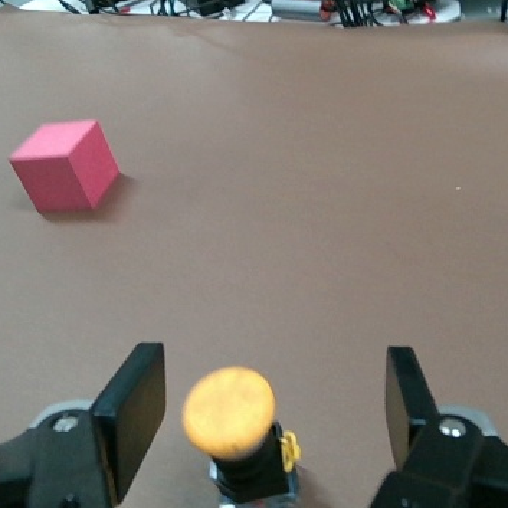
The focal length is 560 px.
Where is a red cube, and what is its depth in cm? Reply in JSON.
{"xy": [66, 167], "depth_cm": 47.4}
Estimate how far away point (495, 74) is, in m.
0.573
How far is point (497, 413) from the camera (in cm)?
28.3
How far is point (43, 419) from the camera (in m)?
0.112
